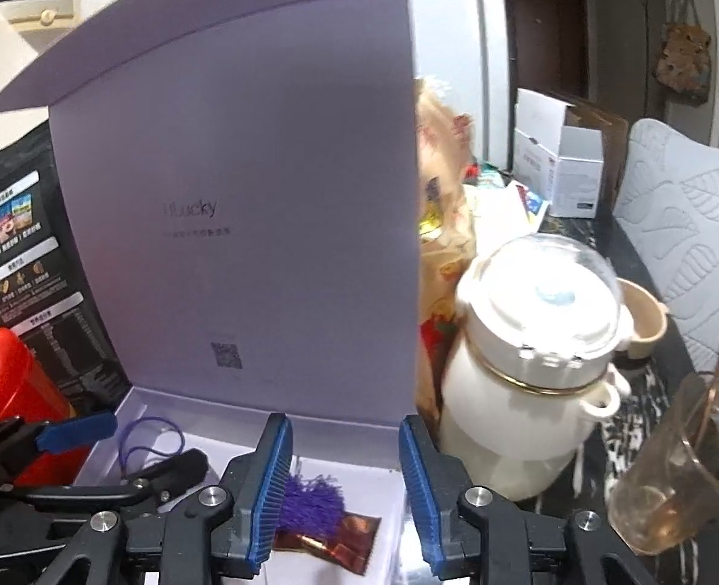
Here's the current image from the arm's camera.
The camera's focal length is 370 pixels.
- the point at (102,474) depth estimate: 205mm
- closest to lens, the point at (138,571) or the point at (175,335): the point at (138,571)
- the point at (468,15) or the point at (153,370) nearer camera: the point at (153,370)
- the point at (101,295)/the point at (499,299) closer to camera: the point at (499,299)
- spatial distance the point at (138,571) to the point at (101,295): 215mm
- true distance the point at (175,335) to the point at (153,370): 51mm
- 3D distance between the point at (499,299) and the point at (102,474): 290mm
